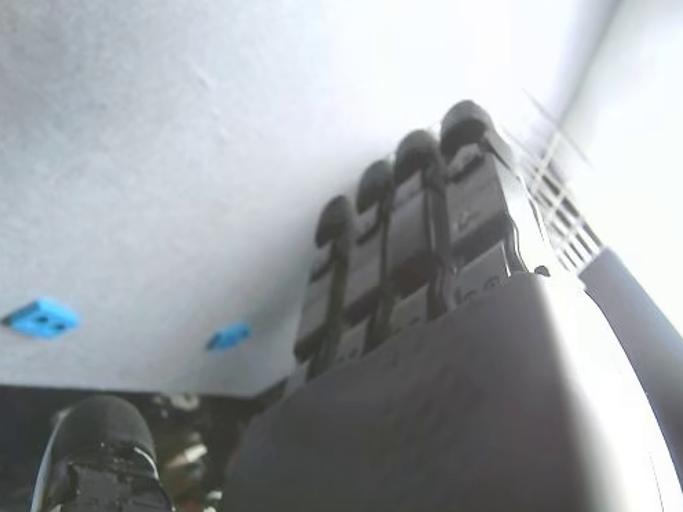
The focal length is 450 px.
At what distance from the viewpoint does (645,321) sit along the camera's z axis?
66.1 centimetres

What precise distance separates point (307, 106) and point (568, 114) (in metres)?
0.39

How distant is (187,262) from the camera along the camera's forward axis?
0.37 meters

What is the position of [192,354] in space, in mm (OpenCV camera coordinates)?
(-179, 118, 538)

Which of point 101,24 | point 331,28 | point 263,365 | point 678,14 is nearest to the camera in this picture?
point 101,24

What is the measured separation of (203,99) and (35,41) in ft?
0.26

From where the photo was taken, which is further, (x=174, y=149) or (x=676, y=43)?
(x=676, y=43)

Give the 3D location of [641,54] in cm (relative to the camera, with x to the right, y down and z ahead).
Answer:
(27.3, -18.4, 42.0)

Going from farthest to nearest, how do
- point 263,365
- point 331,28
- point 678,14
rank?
1. point 263,365
2. point 678,14
3. point 331,28

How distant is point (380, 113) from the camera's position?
34.3 cm

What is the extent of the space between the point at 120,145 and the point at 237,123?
6.5 centimetres

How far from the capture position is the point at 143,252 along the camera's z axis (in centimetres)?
32.3

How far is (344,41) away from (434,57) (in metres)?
0.09

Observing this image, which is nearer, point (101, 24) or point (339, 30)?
point (101, 24)

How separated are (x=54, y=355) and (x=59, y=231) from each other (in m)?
0.16

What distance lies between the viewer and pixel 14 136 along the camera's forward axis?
8.03 inches

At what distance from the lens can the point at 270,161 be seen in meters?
0.32

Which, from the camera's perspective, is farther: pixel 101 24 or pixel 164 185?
pixel 164 185

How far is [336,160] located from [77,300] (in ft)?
0.72

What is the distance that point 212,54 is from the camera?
0.23 metres

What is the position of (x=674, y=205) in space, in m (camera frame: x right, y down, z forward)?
(0.366, -0.055, 0.499)

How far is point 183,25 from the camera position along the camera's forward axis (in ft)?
0.68

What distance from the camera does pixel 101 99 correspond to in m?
0.21
